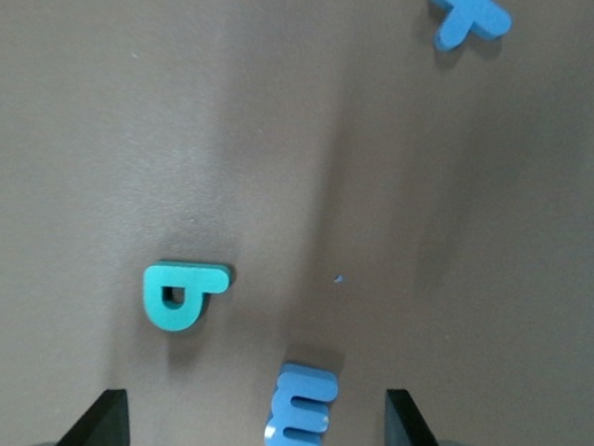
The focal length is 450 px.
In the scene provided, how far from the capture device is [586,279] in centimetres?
17.3

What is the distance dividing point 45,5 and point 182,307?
120 millimetres

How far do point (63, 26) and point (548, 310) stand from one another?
21.1cm

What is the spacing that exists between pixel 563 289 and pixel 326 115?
11.4 cm

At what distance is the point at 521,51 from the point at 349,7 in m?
0.064

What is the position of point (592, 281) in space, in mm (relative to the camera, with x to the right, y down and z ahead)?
(114, 23, 173)

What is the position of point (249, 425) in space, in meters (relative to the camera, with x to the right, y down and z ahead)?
(-0.020, 0.083, 0.180)

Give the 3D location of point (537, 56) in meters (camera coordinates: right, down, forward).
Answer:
(0.086, -0.060, 0.161)

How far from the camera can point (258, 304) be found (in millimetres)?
173

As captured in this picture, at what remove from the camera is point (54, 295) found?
171 millimetres

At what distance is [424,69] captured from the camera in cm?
16.1

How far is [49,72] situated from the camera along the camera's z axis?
160 millimetres

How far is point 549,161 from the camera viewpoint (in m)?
0.167

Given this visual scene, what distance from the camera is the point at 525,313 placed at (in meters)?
0.175

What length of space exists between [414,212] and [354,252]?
0.027 metres

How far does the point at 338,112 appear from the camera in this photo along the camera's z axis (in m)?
0.163

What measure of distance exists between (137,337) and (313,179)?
94 millimetres

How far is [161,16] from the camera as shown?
0.158 metres
